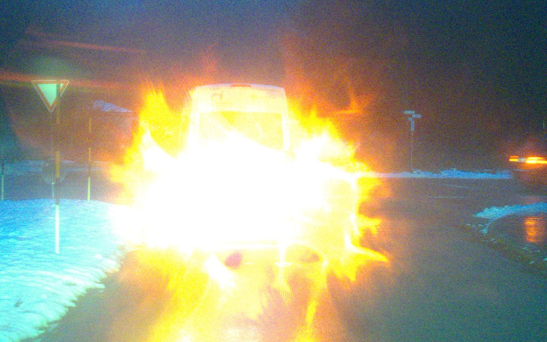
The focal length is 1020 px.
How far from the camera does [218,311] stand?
10.7 meters

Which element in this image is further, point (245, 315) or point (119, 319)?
point (245, 315)

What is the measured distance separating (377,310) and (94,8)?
15140mm

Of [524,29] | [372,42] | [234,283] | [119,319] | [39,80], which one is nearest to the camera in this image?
[119,319]

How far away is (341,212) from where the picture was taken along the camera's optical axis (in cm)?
1111

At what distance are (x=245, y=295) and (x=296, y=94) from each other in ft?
28.6

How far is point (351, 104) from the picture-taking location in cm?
6054

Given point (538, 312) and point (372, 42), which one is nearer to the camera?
point (538, 312)

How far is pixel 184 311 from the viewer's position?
1085cm

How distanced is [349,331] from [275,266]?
7.63 feet

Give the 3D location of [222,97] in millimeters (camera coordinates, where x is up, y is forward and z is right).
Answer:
(1346, 18909, -944)

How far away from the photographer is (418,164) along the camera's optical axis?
154 feet

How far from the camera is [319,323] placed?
29.8 feet

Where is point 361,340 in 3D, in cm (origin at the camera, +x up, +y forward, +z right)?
(-135, 826, 71)

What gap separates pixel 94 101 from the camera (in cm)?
2348

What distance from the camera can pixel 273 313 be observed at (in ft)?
35.2

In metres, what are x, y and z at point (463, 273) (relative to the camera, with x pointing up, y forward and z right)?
(-1.26, 12.62, 2.35)

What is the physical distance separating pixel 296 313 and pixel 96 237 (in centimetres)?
585

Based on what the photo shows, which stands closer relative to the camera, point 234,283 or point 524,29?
point 234,283

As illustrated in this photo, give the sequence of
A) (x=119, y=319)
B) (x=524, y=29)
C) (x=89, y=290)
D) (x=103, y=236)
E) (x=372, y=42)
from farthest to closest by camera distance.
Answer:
(x=372, y=42)
(x=524, y=29)
(x=103, y=236)
(x=89, y=290)
(x=119, y=319)

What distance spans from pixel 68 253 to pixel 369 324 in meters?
4.85

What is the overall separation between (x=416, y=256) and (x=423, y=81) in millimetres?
43188

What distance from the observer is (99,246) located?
14.0 meters
